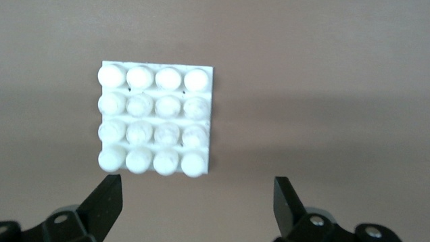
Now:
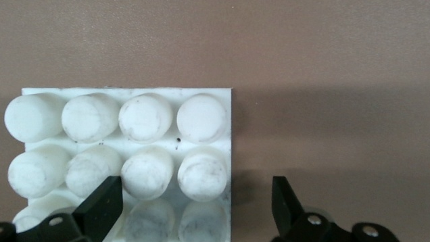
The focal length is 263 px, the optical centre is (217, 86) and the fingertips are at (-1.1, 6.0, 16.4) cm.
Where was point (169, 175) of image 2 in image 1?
[179, 108]
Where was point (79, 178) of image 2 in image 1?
[134, 106]
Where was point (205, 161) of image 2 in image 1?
[197, 101]
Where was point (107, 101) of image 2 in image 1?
[149, 70]
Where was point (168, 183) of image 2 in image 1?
[178, 112]
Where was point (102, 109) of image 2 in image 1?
[147, 73]
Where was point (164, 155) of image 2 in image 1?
[176, 99]
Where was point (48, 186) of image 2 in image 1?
[118, 111]
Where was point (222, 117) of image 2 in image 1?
[207, 81]
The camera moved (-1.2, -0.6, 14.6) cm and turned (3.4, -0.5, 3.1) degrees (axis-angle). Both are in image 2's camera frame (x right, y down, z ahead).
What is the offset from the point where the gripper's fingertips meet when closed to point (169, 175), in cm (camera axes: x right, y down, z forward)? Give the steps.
In image 1: (179, 108)
Lens distortion: small
Corrected for the turn = (179, 108) rotated by (-3.4, 0.5, -3.1) degrees = (183, 126)
Shift in y = 126 - 175 = -49 px
Pixels from centre = 126 - 86 = 40 px
Depth = (focal length · move down - pixels from centre · move ahead) / shift = (263 · (-0.6) - 40 · 14.6) / (-49) = (-157.8 - 584) / (-49) = -741.8 / (-49) = 15.1 cm
Right of the camera = (x - centre x) · depth / focal length = (169 - 217) · 15.1 / 263 = -2.8 cm
Down from the camera = (y - centre y) · depth / focal length = (175 - 86) · 15.1 / 263 = 5.1 cm
Offset = (right, down, depth) - fingertips = (-2.8, 5.1, 15.1) - (-1.1, 6.0, 16.4) = (-1.7, -0.9, -1.3) cm
Between the fingers? maybe
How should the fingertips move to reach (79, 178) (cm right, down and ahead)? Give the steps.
In image 1: (134, 106)
Lens distortion: small
Corrected for the turn = (134, 106) rotated by (-3.4, 0.5, -3.1) degrees = (138, 126)
Shift in x = 138 - 79 = 59 px
Pixels from centre = 138 - 217 = -79 px
Depth = (focal length · move right - pixels from centre · move ahead) / shift = (263 · (-1.2) - (-79) · 14.6) / 59 = (-315.6 - (-1153.4)) / 59 = 837.8 / 59 = 14.2 cm
Right of the camera = (x - centre x) · depth / focal length = (79 - 217) · 14.2 / 263 = -7.5 cm
Down from the camera = (y - centre y) · depth / focal length = (178 - 86) · 14.2 / 263 = 5.0 cm
Offset = (right, down, depth) - fingertips = (-7.5, 5.0, 14.2) - (-1.1, 6.0, 16.4) = (-6.4, -1.0, -2.2) cm
Between the fingers? no
